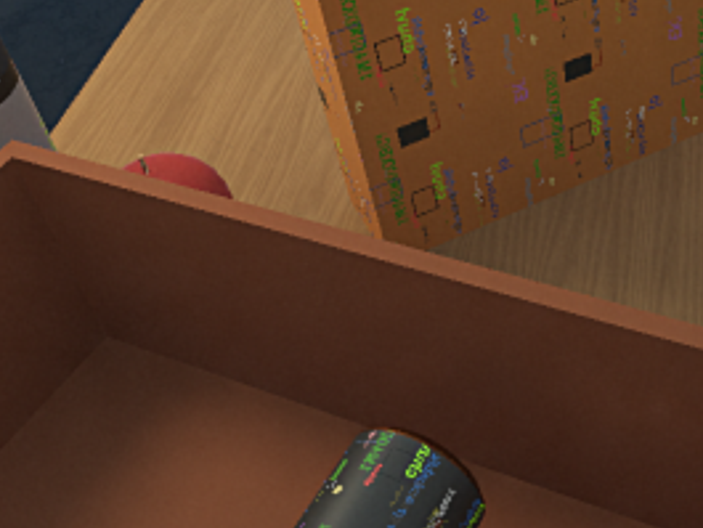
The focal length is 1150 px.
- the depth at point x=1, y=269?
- Looks like 53.7 cm.
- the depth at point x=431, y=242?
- Looks like 59.9 cm.
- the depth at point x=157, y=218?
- Looks like 49.5 cm.
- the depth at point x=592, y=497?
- Looks like 46.5 cm.
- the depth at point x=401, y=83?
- Looks like 53.1 cm.
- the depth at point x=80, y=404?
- Looks like 57.5 cm.
